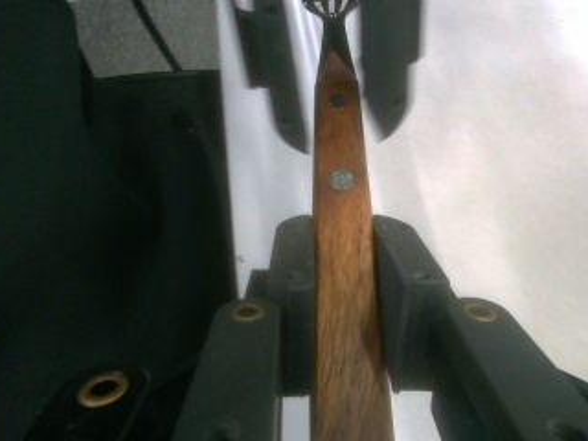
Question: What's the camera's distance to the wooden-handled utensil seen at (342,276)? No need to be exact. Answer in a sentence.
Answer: The wooden-handled utensil seen at (342,276) sits 0.08 metres from the camera.

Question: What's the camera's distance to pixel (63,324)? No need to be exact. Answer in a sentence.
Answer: Pixel (63,324) sits 0.17 metres from the camera.

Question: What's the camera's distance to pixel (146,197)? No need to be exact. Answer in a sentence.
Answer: Pixel (146,197) sits 0.20 metres from the camera.

